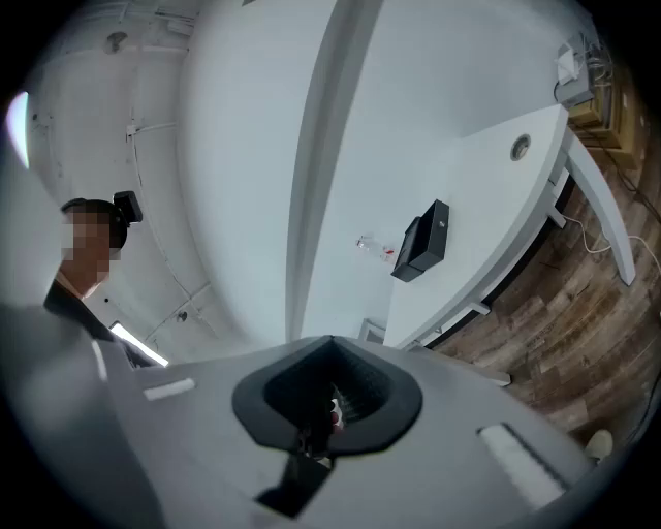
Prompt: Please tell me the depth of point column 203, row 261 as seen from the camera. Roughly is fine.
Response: 2018 millimeters

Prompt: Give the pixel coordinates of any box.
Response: column 423, row 241

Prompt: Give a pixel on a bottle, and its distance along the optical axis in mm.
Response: column 377, row 247, 898 millimeters

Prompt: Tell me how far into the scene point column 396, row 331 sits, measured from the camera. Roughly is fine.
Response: 512 millimeters

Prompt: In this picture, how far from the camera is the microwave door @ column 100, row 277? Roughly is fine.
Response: Can't see any microwave door

